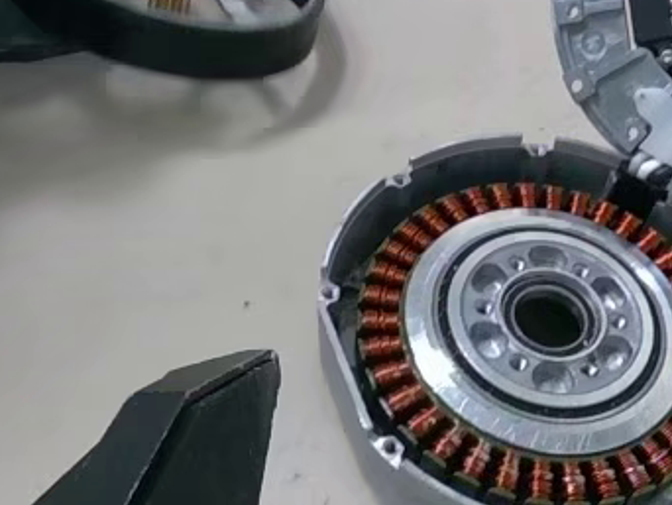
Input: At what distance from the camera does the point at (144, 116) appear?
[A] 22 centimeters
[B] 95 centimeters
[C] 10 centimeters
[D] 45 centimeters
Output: [A]
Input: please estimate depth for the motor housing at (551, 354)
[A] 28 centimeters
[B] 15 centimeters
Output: [B]
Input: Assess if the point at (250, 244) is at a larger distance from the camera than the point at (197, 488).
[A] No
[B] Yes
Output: [B]
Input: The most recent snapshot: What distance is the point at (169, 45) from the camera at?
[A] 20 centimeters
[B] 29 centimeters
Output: [A]
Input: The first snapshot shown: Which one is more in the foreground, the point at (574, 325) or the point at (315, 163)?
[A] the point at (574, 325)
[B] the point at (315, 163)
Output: [A]
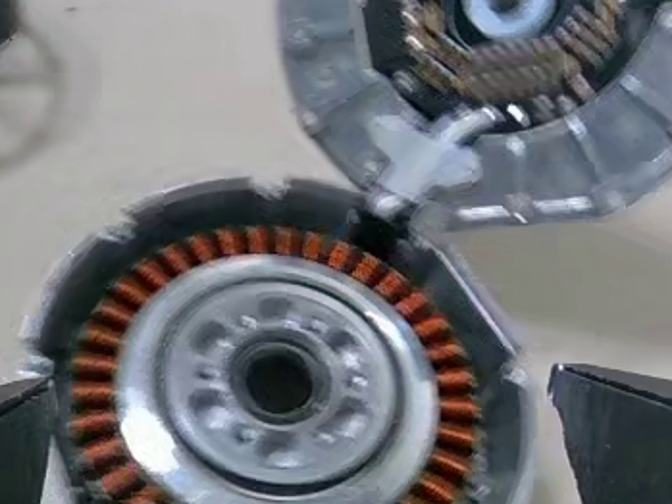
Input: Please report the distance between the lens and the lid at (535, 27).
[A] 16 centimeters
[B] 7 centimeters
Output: [A]
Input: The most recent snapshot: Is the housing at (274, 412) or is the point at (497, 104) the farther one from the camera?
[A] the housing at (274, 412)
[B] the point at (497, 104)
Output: [B]
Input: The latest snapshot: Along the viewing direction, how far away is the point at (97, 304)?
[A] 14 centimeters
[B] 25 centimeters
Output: [A]
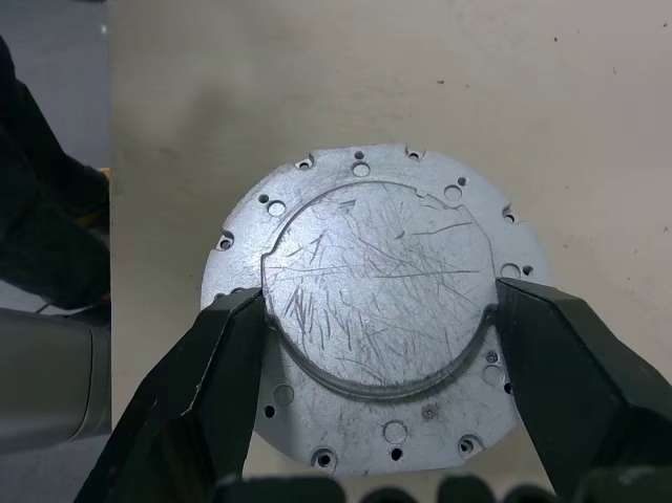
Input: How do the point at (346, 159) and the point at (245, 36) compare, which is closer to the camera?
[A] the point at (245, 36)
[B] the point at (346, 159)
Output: [B]
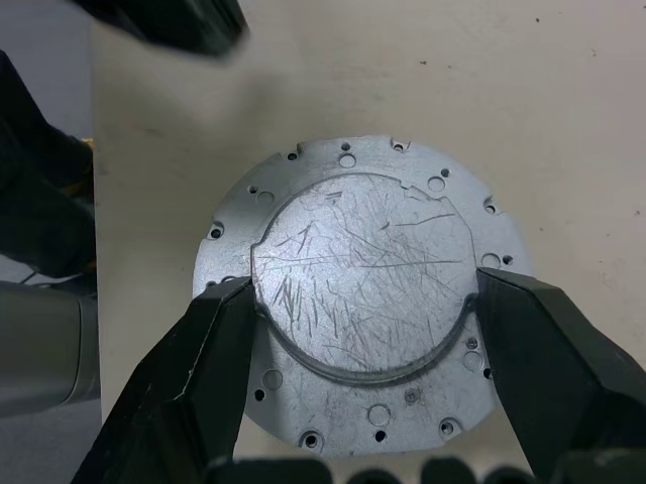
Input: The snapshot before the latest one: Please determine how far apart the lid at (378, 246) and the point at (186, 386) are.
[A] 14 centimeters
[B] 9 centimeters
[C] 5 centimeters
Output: [C]
